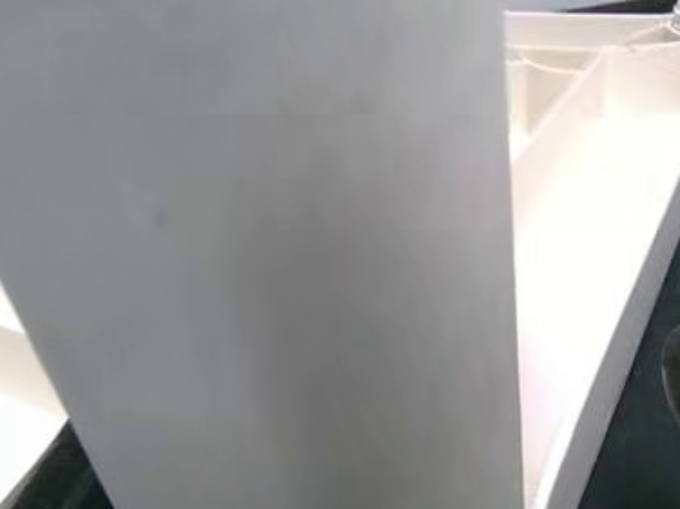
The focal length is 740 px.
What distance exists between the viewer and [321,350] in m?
0.057

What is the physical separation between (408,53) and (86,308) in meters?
0.031

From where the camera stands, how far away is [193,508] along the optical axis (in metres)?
0.060

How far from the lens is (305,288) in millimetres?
55

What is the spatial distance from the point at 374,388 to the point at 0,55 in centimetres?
3.5

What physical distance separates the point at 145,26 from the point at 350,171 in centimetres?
1.6

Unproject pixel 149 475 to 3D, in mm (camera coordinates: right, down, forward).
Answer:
(-16, 18, 60)

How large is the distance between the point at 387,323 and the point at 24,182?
0.028 meters

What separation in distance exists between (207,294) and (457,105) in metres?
0.023

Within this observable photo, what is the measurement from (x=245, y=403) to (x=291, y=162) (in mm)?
20

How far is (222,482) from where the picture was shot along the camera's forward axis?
0.193 ft

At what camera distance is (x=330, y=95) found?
0.161 ft

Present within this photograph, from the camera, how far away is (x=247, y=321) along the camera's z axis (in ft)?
0.183

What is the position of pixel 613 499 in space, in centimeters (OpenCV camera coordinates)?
(6.2, 5.5, 15.7)

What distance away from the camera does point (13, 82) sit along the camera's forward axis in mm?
50

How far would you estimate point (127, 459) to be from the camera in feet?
0.198

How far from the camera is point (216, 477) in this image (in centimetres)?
5.9

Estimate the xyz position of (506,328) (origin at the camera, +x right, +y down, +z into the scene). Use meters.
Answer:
(0.015, 0.007, 0.063)
